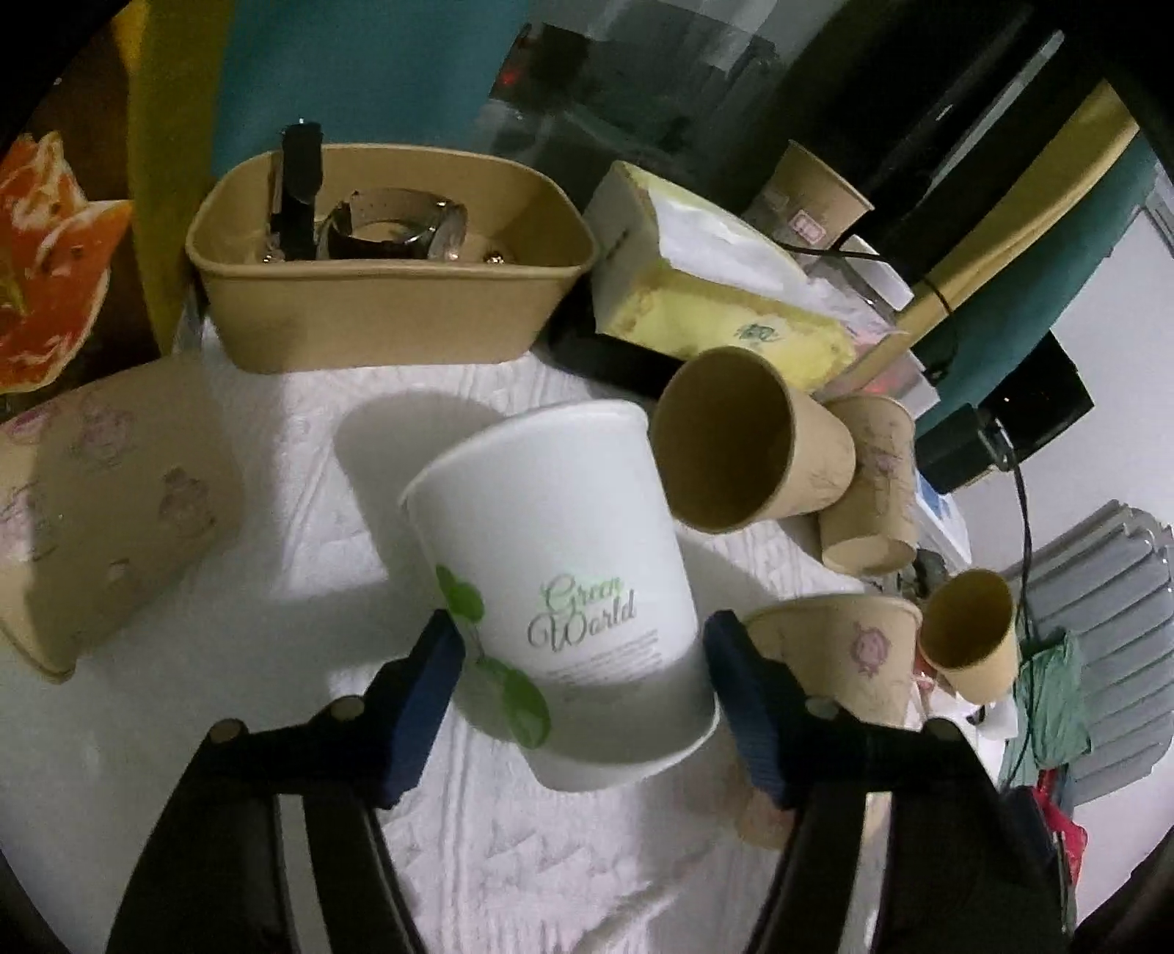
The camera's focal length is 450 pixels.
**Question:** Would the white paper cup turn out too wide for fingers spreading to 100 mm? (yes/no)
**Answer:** no

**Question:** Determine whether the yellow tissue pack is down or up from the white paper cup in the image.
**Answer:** up

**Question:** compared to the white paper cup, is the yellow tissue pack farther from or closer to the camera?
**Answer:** farther

